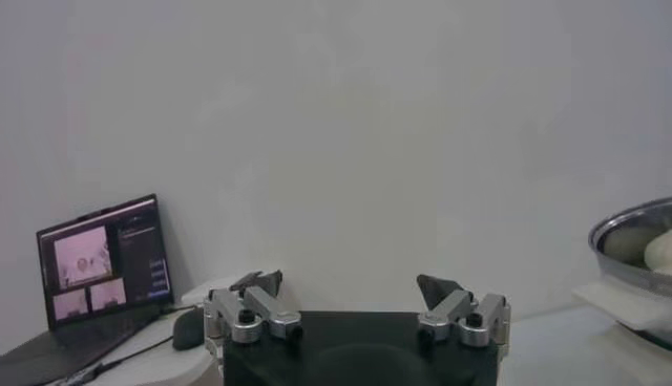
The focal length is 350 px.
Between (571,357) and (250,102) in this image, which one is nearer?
(571,357)

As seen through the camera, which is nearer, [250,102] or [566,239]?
[566,239]

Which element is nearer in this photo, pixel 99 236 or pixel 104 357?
pixel 104 357

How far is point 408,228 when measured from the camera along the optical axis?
70.3cm

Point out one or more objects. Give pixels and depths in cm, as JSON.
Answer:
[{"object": "laptop", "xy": [101, 271], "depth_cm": 81.8}]

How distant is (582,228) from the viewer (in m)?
0.643

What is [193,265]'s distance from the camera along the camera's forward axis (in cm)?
80.4

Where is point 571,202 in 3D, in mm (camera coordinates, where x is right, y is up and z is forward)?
(439, -16, 642)

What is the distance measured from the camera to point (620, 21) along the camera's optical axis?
0.595m

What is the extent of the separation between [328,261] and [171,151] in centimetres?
43.9

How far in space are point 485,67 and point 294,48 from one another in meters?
0.380

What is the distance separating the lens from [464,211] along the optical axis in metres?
0.679

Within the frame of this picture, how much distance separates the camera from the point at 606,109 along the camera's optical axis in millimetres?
614

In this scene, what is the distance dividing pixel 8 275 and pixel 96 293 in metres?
0.310

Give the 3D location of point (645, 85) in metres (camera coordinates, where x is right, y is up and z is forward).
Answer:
(0.536, 0.190, 0.596)

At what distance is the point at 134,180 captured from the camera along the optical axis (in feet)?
2.678

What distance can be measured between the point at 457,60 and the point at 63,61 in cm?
91.0

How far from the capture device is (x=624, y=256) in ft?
1.442
